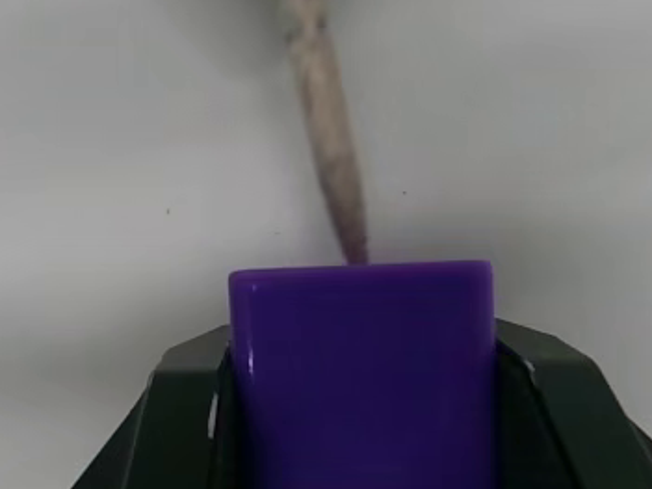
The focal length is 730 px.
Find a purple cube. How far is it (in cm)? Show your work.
Pixel: (365, 389)
Endpoints: (241, 404), (492, 393)
Span in pixels = √((492 − 241)² + (404 − 393)²) = 251 px
Physical span ≈ 2.7 cm
Distance = focal length × physical span ÷ span in pixels = 730 × 2.7 ÷ 251 = 7.9 cm
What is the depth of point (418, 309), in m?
0.078
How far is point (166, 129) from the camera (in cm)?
10.8
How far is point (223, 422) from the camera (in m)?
0.074
